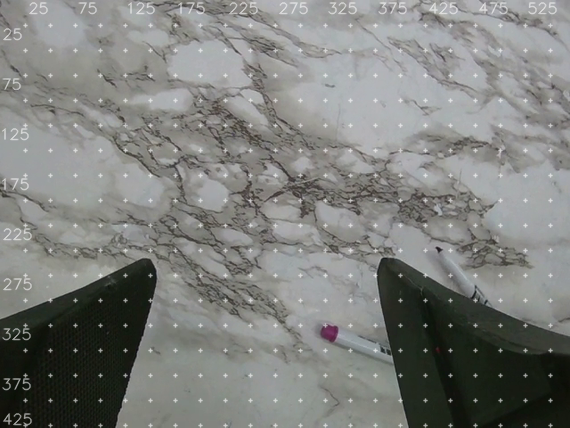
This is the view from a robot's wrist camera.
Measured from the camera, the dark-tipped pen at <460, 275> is 28.6cm away.
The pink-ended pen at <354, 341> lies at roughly 24.2cm from the camera.
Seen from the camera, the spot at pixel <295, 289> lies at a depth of 25.1cm.
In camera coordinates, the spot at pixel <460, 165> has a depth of 31.3cm.
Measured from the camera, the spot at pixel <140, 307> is 13.2cm away.
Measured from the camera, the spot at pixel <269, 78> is 28.7cm away.
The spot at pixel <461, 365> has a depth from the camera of 8.1cm.
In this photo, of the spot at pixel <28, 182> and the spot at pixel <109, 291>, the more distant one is the spot at pixel <28, 182>.
